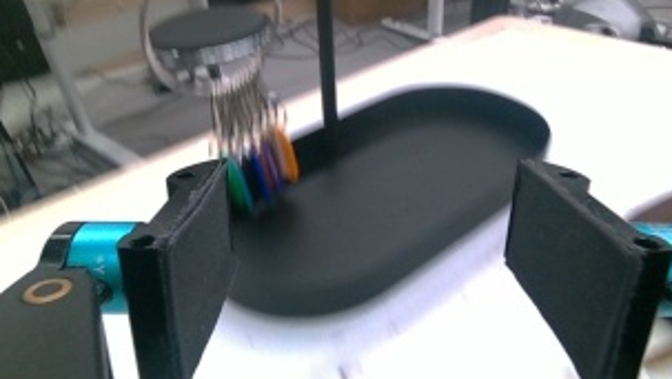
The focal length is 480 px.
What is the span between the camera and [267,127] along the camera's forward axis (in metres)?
0.31

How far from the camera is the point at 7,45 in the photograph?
2.15m

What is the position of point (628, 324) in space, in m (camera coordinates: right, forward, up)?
(0.044, 0.073, -0.020)

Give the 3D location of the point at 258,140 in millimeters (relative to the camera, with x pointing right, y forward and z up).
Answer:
(-51, 312, 32)

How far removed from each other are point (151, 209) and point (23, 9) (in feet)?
7.54

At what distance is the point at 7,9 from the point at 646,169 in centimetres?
252.4

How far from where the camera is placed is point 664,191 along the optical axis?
1.166ft

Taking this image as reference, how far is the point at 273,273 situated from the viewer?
1.027 feet

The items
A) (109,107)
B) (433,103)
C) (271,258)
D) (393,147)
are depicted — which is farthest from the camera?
(109,107)

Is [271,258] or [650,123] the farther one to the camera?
[650,123]

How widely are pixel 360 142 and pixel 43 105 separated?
2.05 meters

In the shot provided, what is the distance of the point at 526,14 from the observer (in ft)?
7.94

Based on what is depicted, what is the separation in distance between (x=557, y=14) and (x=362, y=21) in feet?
3.33

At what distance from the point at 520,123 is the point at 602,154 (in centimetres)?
6.9

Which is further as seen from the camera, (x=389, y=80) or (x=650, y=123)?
(x=389, y=80)

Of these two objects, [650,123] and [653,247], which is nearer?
[653,247]

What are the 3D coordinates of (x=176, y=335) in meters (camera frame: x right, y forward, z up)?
(-0.025, 0.076, -0.023)

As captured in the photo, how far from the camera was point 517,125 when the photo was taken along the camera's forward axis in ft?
1.37

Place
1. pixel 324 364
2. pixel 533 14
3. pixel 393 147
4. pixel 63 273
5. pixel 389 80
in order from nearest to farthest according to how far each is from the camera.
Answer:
1. pixel 63 273
2. pixel 324 364
3. pixel 393 147
4. pixel 389 80
5. pixel 533 14

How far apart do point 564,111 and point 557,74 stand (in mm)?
91

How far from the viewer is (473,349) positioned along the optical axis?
260mm

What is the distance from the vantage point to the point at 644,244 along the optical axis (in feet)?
0.24

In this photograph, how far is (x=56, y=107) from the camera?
6.371 feet
